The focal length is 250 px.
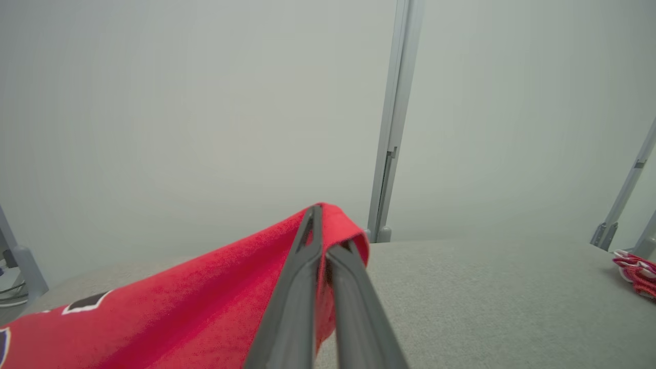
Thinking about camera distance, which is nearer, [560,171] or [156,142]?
[156,142]

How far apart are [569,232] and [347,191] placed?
37.24 inches

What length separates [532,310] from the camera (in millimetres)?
337

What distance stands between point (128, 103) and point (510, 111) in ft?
3.337

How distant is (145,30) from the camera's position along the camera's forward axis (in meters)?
0.506

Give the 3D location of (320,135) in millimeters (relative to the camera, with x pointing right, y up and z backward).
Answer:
(-20, 163, -661)

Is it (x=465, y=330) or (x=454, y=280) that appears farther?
(x=454, y=280)

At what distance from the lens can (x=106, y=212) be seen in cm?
63.5

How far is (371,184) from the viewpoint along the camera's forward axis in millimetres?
745

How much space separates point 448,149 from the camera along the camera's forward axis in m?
0.749

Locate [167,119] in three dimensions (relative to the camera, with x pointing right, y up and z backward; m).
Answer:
(-0.378, 0.184, -0.581)

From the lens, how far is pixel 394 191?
0.779 metres

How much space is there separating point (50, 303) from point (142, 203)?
1.174ft

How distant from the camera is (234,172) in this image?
0.658 m

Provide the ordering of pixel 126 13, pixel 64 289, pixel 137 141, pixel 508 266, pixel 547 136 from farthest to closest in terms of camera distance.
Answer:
pixel 547 136
pixel 137 141
pixel 126 13
pixel 508 266
pixel 64 289

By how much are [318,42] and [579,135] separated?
905mm

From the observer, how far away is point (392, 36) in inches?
23.61
